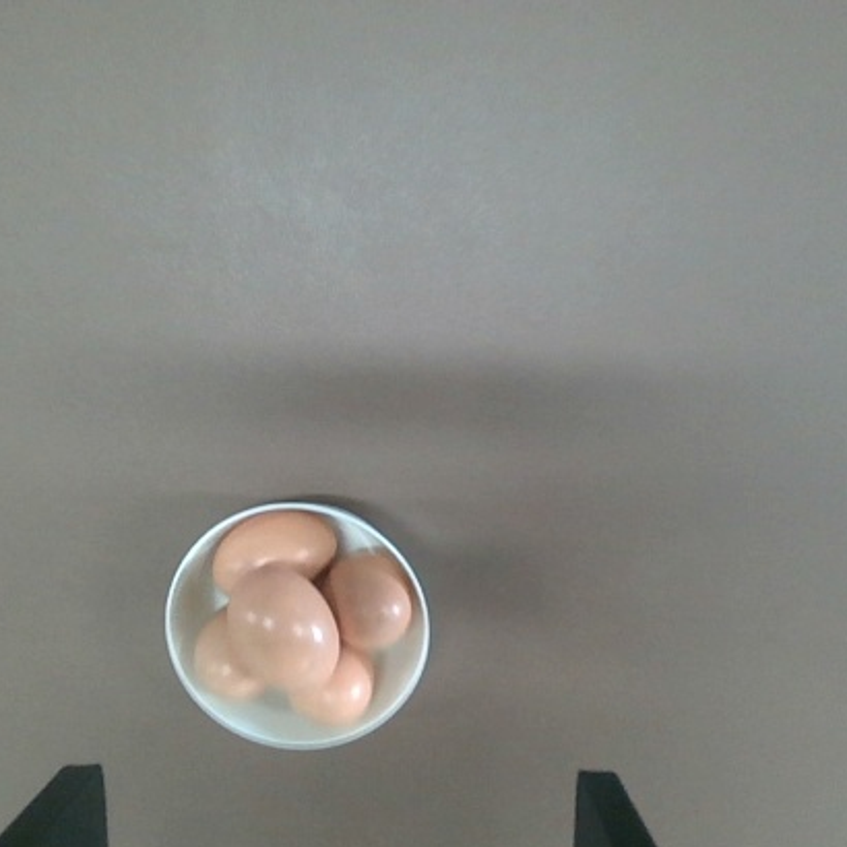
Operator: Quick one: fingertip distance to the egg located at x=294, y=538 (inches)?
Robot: Roughly 8.0 in
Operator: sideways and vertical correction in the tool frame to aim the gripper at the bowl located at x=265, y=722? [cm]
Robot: Left: 5.2 cm, then down: 7.0 cm
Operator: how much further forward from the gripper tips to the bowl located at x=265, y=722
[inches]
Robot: Roughly 8.2 in
